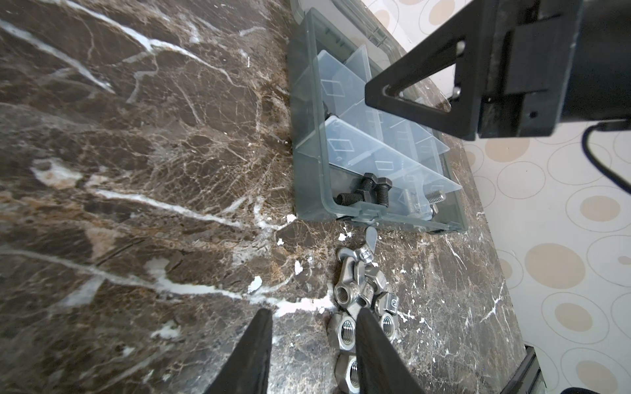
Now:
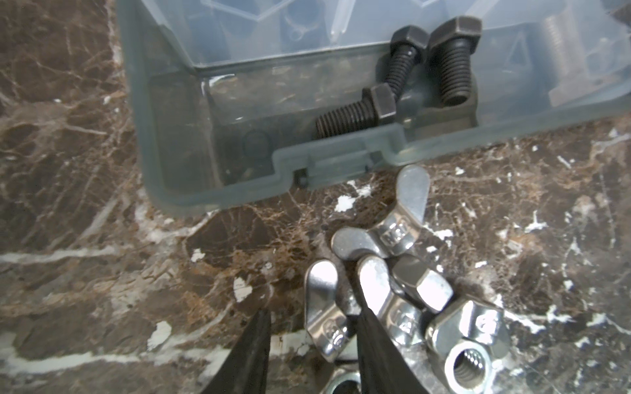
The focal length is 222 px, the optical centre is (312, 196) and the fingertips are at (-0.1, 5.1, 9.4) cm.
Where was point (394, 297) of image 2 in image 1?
[366, 282]
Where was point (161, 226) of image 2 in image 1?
[265, 220]
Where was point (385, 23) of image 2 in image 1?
[363, 168]
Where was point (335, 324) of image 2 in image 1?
[355, 286]
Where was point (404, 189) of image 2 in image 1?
[368, 236]
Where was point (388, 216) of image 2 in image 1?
[363, 246]
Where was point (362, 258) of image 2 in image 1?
[357, 261]
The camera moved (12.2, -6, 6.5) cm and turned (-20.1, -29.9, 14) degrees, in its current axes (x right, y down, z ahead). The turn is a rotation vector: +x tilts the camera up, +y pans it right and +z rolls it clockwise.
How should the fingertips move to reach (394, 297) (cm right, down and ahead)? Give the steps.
Same point in image 1: (366, 282)
Lens distortion: small
Without the rotation = (366, 282) rotated by (20.1, 29.9, -14) degrees = (529, 177)
Shift in x = 529 - 394 = 135 px
Pixels from centre = 529 - 312 = 217 px
Depth = (focal length * move right - pixels from centre * move ahead) / shift = (222 * 12.2 - 217 * 6.5) / 135 = (2708.4 - 1410.5) / 135 = 1297.9 / 135 = 9.6 cm
Right of the camera: about 3.6 cm
Down from the camera: about 4.1 cm
From the fingertips = (right, down, depth) - fingertips = (3.6, 4.1, 9.6) - (-0.1, 5.1, 9.4) = (3.7, -1.0, 0.2) cm
Between the fingers? maybe
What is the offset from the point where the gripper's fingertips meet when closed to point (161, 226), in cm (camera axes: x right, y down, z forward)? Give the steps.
Same point in image 1: (265, 220)
Lens distortion: small
Without the rotation = (265, 220) rotated by (20.1, 29.9, -14) degrees = (382, 136)
Shift in x = 382 - 161 = 221 px
Pixels from centre = 382 - 312 = 70 px
Depth = (focal length * move right - pixels from centre * move ahead) / shift = (222 * 12.2 - 70 * 6.5) / 221 = (2708.4 - 455) / 221 = 2253.4 / 221 = 10.2 cm
Right of the camera = (x - centre x) * depth / focal length = (161 - 312) * 10.2 / 222 = -6.9 cm
Down from the camera = (y - centre y) * depth / focal length = (226 - 196) * 10.2 / 222 = 1.4 cm
From the fingertips = (right, down, depth) - fingertips = (-6.9, 1.4, 10.2) - (-0.1, 5.1, 9.4) = (-6.8, -3.7, 0.8) cm
Between the fingers? no
